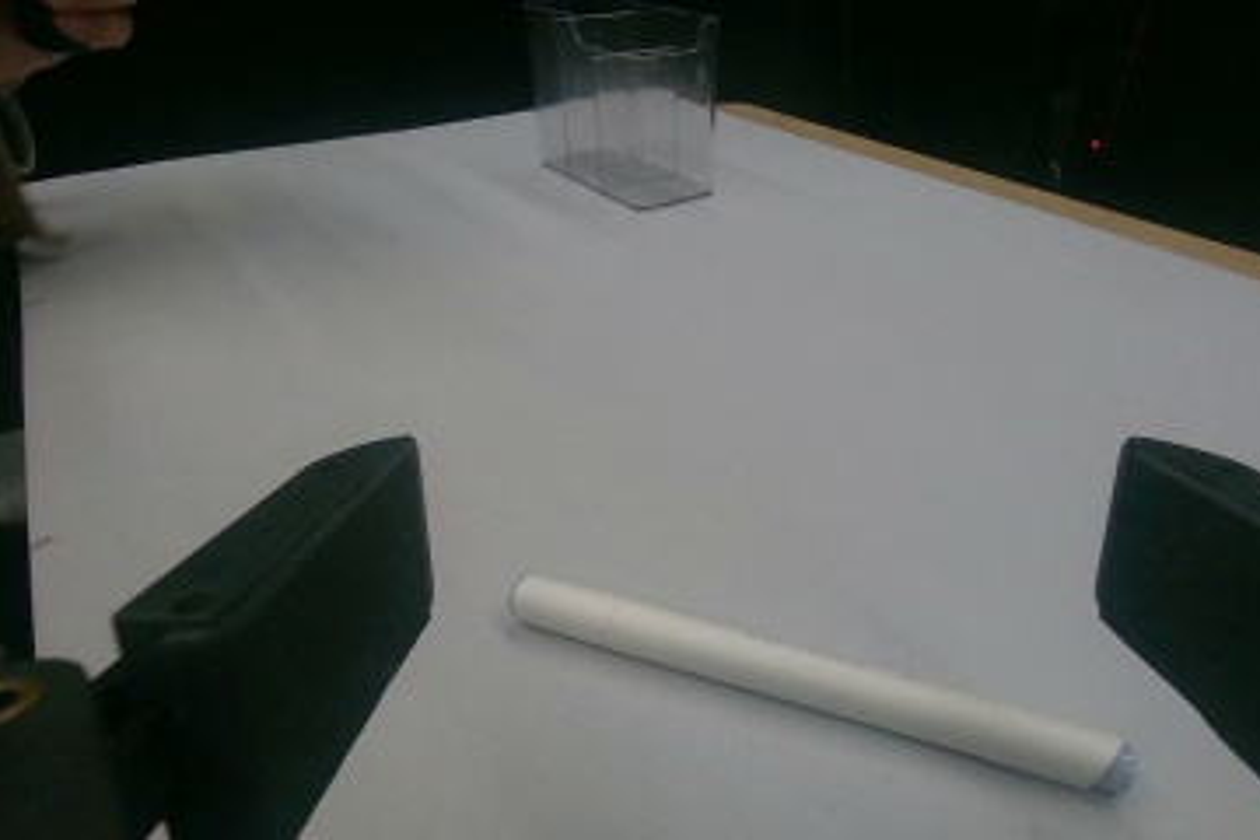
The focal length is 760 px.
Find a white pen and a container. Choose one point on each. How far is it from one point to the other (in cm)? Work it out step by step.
White pen: pixel (1030, 743), depth ≈ 16.1 cm
Container: pixel (617, 131), depth ≈ 44.0 cm
Difference across the image ≈ 26.1 cm
Depth difference = 44.0 - 16.1 = 27.9 cm
Straight-line distance = √(difference across the image² + depth difference²) = √(26.1² + 27.9²) = 38.2 cm
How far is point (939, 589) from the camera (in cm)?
21.0
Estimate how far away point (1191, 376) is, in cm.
31.0
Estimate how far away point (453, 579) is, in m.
0.210
